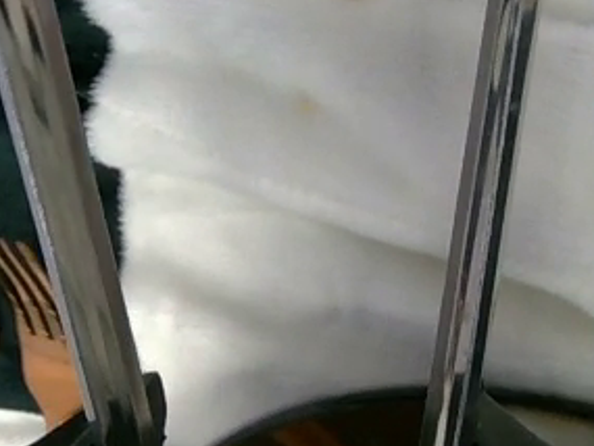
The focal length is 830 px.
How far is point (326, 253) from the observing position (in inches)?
6.94

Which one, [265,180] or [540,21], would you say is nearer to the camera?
[540,21]

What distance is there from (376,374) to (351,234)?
3.2 cm

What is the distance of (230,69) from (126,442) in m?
0.078

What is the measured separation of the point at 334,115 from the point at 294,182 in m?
0.017

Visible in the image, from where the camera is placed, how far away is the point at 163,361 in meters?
0.205

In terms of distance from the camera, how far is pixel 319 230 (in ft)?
0.574

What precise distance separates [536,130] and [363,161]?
1.29 inches

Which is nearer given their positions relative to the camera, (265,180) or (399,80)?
(399,80)

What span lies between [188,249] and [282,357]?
3.3 cm

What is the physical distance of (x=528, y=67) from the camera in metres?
0.141

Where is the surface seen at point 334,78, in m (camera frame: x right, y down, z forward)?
(0.007, -0.026, 0.154)

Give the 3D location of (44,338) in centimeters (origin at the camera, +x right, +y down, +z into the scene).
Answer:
(-6.7, 3.1, 22.0)

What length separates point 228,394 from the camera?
199 mm

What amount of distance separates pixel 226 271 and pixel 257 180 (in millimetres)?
29

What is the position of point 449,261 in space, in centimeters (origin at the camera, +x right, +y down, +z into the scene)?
(2.9, 0.7, 15.5)

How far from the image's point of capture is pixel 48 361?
22.2cm

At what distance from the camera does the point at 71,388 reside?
22.1 centimetres

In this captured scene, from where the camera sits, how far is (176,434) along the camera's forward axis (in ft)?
0.687

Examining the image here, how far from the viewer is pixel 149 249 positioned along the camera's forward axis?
196 mm
